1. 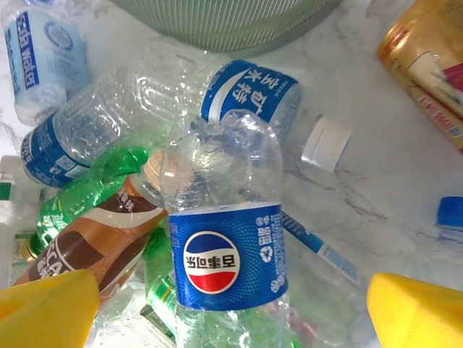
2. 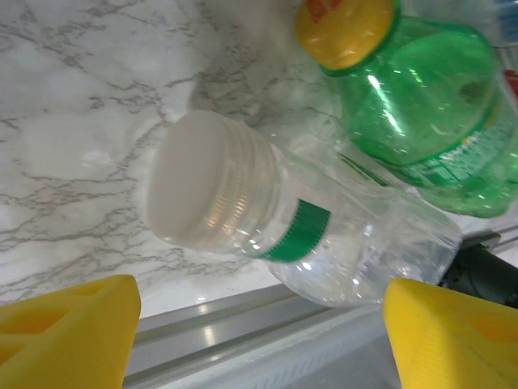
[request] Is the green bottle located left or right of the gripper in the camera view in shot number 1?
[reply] left
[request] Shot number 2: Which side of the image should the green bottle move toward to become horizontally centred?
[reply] left
